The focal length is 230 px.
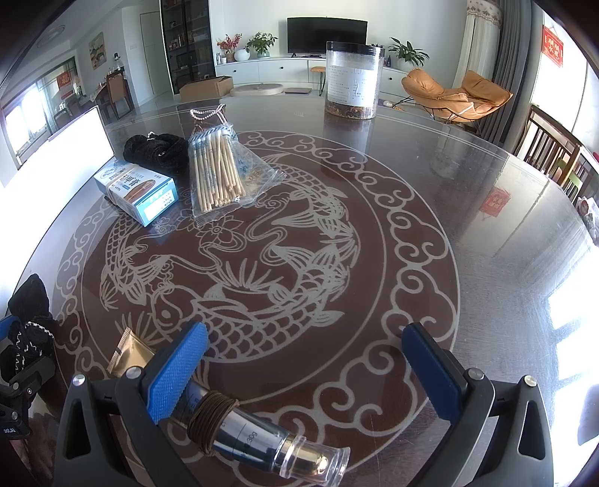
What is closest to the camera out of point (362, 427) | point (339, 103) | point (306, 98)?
point (362, 427)

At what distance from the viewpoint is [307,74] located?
1.98 meters

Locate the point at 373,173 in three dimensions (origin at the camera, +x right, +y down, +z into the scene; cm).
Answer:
(6.6, -7.9, 20.1)

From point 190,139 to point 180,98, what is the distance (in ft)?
11.20

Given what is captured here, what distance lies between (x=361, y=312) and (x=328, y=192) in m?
0.10

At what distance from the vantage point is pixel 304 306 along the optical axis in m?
0.12

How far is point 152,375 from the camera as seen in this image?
6.1 cm

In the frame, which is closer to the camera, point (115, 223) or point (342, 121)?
point (115, 223)

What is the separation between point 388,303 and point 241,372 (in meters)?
0.09

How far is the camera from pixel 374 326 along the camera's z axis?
0.12m

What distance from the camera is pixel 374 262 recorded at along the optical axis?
14.2cm

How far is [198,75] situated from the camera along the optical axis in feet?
7.21

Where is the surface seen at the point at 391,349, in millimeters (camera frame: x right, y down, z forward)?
(47, 49, 109)

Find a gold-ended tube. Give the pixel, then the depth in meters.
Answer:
(258,438), 0.074 meters

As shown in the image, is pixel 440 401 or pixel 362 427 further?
pixel 362 427

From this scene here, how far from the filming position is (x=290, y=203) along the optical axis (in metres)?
0.17

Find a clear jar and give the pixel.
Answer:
[354,84]

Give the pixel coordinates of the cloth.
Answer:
(30, 311)

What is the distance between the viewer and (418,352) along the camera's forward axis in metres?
0.09

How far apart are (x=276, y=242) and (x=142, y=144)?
7.64 inches
